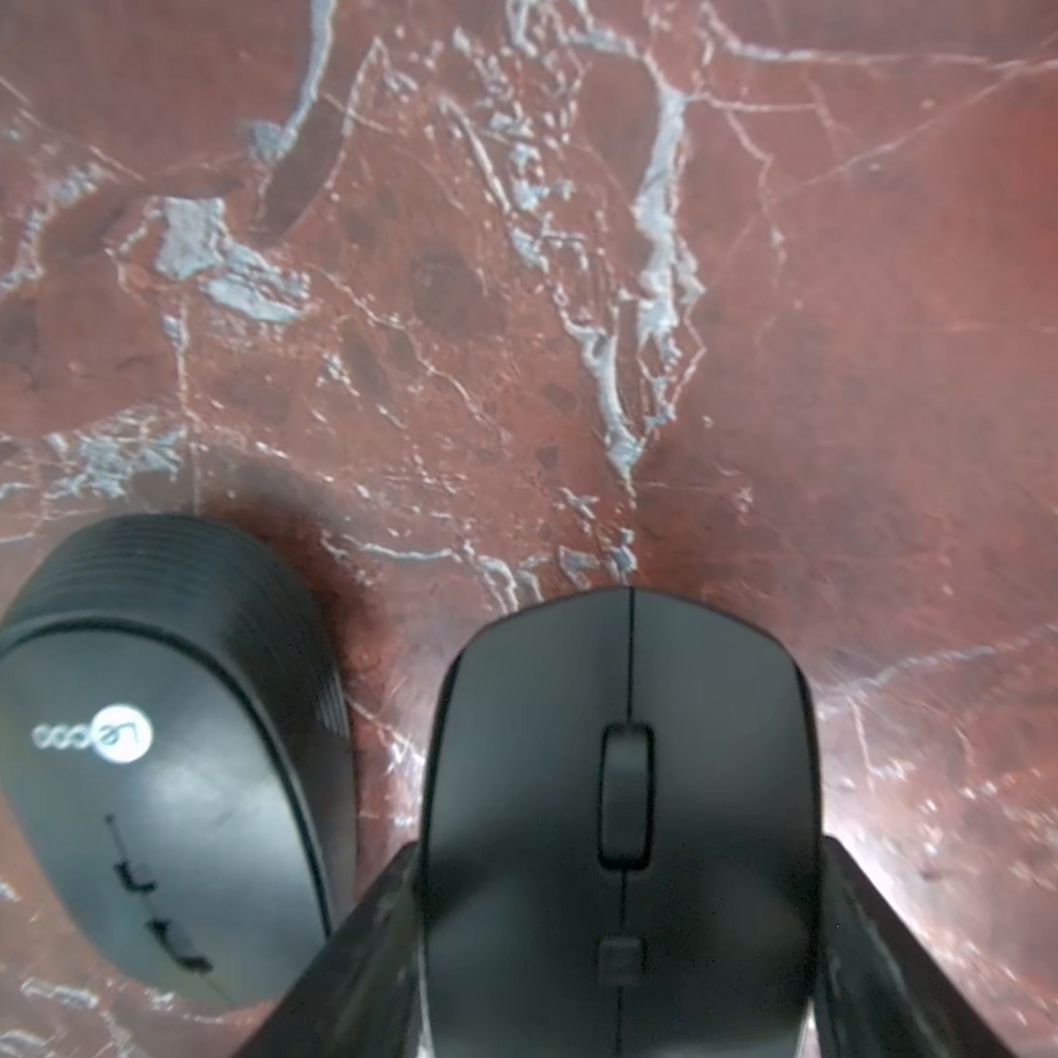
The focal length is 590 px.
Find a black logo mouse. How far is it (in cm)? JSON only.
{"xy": [166, 762], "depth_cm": 10.0}
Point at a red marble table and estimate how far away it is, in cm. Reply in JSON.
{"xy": [962, 368], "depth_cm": 11.2}
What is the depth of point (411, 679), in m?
0.128
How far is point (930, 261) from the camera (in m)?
0.110
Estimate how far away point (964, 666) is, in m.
0.121
